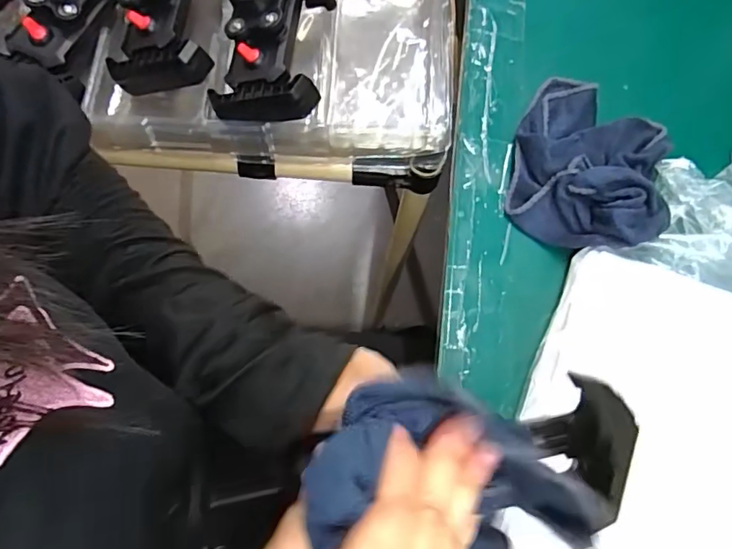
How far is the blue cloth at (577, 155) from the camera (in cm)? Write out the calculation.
Edges: (571, 80), (571, 253)
Actual span ≈ 13.4 cm
Span in the image = 253 - 80 = 173 px
Focal length ≈ 510 px
Depth = focal length · actual span / span in the image = 510 · 13.4 / 173 = 39.5 cm
